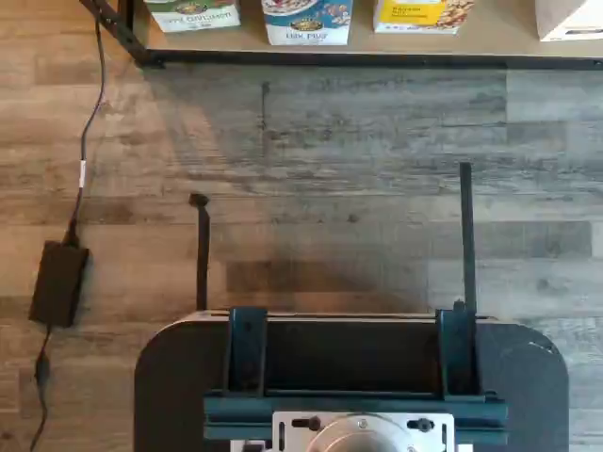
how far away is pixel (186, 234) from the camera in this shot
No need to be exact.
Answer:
995 millimeters
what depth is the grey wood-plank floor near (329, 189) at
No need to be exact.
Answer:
989 millimeters
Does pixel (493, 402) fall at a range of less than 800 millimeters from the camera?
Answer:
yep
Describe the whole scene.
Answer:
The camera looks down at a wood-plank floor in mixed grey and brown tones, with two strips of black tape on it and a black power adapter with its cable on the left. Along the top edge is a wooden shelf with a black metal frame, holding several colourful packages. At the bottom is a dark platform with rounded corners, with the gripper's dark teal and metal parts over it.
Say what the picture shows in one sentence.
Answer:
A gripper hangs over a dark, round-cornered platform on a wood-look floor, with a shelf of packaged goods at the top and a power adapter on the left.
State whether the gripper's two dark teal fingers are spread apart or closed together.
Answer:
The two fingers are spread apart.
